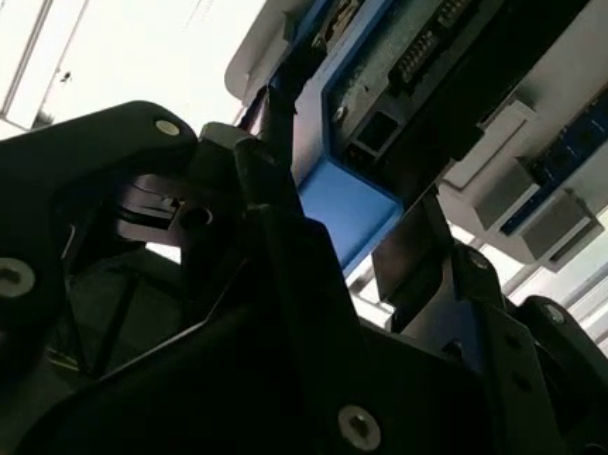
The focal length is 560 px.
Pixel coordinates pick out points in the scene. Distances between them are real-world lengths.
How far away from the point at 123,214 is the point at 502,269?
285mm

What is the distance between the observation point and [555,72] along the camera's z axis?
0.259m

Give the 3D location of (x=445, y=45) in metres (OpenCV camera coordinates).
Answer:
(0.027, -0.035, 0.107)

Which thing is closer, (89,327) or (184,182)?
(184,182)

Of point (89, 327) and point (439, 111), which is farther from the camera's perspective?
point (89, 327)

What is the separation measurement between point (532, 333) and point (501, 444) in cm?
4.5

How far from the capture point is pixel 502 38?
10.5cm

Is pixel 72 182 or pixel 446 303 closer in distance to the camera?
pixel 72 182

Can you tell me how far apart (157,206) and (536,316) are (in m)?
0.079

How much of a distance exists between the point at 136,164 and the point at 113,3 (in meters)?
0.191

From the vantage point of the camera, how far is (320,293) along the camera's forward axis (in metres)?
0.081

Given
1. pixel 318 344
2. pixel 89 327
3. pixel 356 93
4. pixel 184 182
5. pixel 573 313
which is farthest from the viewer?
pixel 89 327

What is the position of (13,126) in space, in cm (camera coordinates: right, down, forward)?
(-15.3, -5.4, 28.9)

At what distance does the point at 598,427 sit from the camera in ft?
0.318

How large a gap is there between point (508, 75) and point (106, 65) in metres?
0.214

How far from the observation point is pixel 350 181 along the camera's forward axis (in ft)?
0.388

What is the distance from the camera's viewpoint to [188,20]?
254mm

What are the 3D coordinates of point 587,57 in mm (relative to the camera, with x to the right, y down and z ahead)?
(132, -80, 255)

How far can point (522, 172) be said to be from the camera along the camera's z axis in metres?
0.278

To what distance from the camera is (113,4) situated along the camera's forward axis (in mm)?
250

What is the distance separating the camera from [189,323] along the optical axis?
9.6 cm

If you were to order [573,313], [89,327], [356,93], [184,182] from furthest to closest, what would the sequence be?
[89,327]
[573,313]
[356,93]
[184,182]
